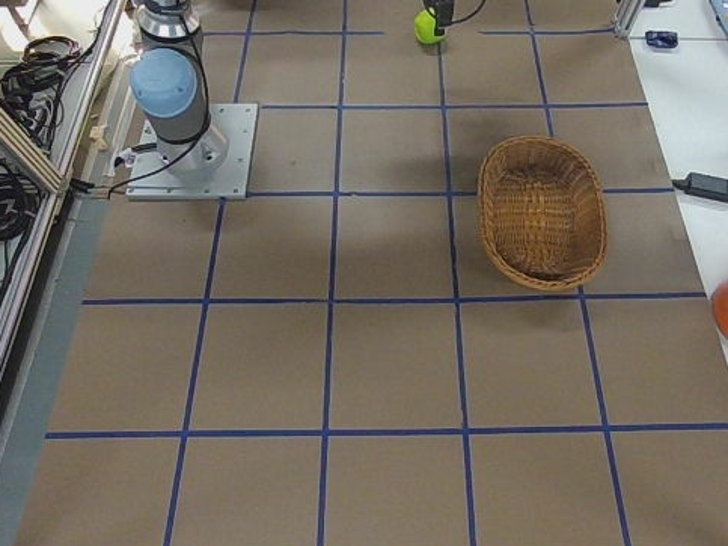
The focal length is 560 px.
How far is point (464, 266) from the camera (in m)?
1.097
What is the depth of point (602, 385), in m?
0.980
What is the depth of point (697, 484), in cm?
90.1
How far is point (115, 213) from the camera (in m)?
1.161
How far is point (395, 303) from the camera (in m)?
1.059
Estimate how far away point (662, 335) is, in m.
1.023
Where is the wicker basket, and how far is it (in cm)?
(543, 207), 114.1 cm
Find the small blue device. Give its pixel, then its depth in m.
(659, 39), 1.491 m
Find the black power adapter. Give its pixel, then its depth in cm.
(694, 184), 125.7 cm
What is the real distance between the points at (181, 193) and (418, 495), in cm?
75.1
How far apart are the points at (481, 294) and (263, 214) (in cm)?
47.5
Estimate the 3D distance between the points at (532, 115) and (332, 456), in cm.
84.3
